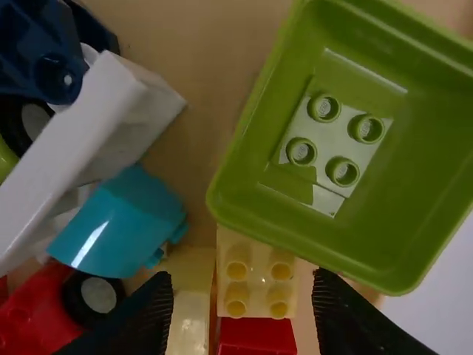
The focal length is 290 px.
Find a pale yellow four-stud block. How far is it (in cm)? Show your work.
Position in the image: (258, 276)
Edges: (216, 271), (297, 273)
Span in pixels = sqrt((297 - 216)**2 + (273 - 271)**2) = 81 px
Real span ~ 3.0 cm
Depth = focal length * real span / span in pixels = 290 * 3.0 / 81 = 10.7 cm
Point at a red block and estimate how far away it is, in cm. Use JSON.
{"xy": [256, 335], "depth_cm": 11.9}
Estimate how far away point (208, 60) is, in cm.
11.2
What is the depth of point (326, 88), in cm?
9.4
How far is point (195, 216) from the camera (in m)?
0.13
